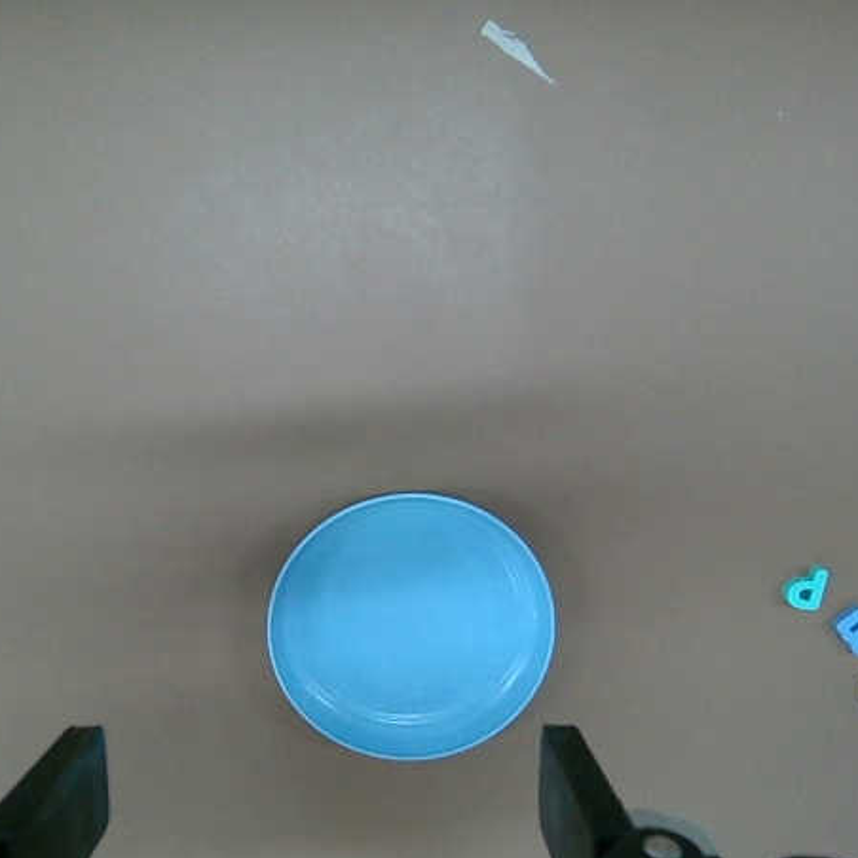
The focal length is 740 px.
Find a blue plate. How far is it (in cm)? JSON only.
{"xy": [410, 608], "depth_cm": 52.2}
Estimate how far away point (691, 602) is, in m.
0.529
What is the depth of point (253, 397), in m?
0.491
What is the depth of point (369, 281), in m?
0.476
